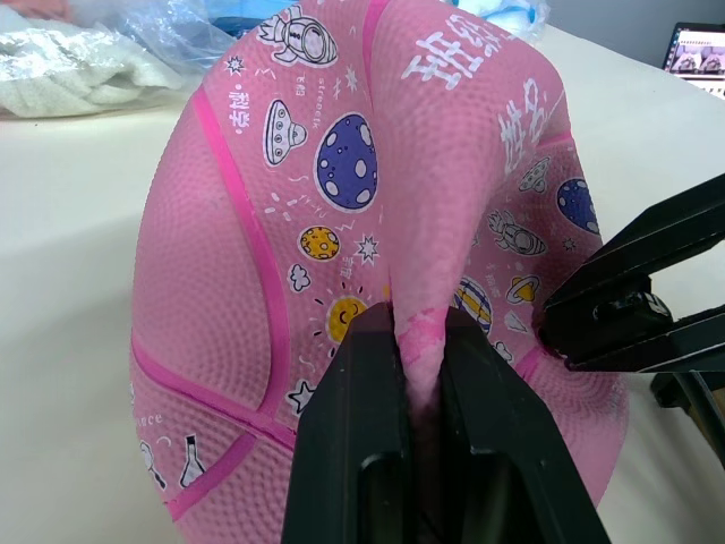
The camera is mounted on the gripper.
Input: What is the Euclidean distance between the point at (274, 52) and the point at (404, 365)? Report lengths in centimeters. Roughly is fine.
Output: Somewhere around 9 centimetres.
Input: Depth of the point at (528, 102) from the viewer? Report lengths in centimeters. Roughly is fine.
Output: About 9 centimetres.
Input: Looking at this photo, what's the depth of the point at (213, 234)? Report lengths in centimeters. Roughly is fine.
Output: Estimated at 11 centimetres.
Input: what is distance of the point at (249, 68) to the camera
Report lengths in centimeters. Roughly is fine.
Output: That's 12 centimetres.
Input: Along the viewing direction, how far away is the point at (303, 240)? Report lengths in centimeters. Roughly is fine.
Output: I'd estimate 11 centimetres.
